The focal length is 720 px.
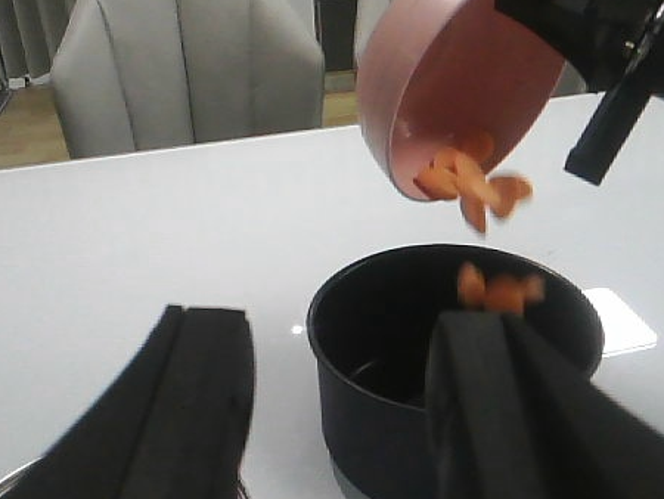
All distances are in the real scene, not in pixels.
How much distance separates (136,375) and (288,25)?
1.268 m

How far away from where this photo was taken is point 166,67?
132.1 centimetres

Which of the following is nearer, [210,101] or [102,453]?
[102,453]

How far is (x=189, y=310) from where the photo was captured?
11.4cm

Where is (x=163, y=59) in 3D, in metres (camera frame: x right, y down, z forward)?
(-0.312, -0.349, 1.315)

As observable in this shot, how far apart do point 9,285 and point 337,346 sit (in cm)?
33.3

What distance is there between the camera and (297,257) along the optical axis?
66.8 centimetres

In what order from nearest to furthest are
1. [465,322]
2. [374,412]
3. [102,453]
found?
[102,453]
[465,322]
[374,412]

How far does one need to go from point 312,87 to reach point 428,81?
0.908 metres

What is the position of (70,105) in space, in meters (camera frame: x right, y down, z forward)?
(-0.439, -0.242, 1.208)

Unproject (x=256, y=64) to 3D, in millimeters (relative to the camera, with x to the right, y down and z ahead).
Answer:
(-141, -343, 1319)

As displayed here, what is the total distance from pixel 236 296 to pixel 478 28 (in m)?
0.324

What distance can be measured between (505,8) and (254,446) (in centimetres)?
30.1

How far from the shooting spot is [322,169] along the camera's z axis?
839 mm

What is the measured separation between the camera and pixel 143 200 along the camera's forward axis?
0.792 meters

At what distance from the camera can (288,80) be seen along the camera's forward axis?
1.300m

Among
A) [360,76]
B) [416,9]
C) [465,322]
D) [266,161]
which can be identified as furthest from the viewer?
[266,161]

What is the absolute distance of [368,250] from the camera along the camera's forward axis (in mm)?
675

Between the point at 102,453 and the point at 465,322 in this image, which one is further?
the point at 465,322

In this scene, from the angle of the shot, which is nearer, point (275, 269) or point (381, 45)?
point (381, 45)

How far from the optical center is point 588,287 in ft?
1.973

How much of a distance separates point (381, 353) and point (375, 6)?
3.085ft

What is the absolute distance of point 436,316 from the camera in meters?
0.517
